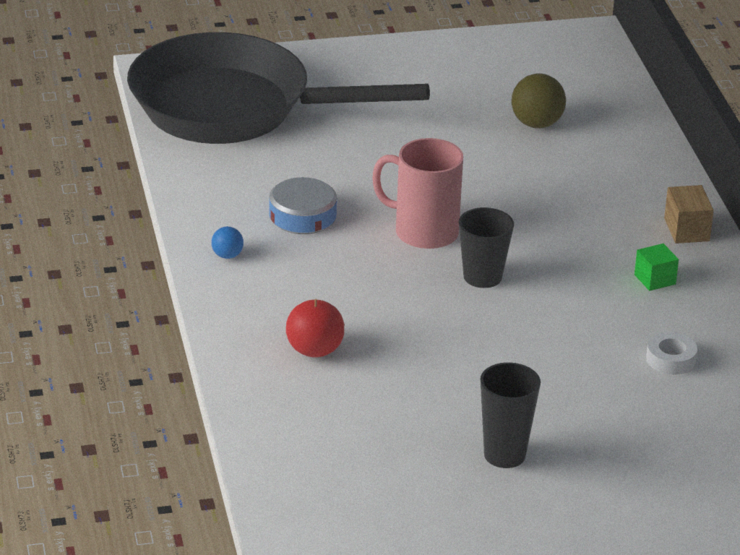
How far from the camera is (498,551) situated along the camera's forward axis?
109.71 inches

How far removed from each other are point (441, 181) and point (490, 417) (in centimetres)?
43.0

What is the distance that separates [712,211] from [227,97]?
0.692 meters

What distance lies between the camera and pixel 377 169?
3255 millimetres

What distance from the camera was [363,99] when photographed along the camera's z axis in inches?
135.63

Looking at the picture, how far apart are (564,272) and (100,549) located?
1201 millimetres

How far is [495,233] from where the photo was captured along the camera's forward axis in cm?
319.2

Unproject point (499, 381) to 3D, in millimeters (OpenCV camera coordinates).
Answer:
(144, 115, 2893)

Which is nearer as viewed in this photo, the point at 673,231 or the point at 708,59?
the point at 673,231

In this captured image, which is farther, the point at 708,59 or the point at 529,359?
the point at 708,59

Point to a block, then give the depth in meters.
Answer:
(689, 214), 3.250 meters

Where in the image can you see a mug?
(425, 191)

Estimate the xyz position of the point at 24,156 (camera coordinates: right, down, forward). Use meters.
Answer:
(-0.667, -0.234, 5.045)

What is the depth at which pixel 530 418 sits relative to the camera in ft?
9.411

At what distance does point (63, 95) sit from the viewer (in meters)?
5.235

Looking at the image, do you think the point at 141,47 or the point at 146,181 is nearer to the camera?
the point at 146,181

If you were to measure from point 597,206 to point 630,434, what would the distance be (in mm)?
467

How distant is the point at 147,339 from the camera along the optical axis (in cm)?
457.4

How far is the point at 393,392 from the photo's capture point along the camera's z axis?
9.865ft
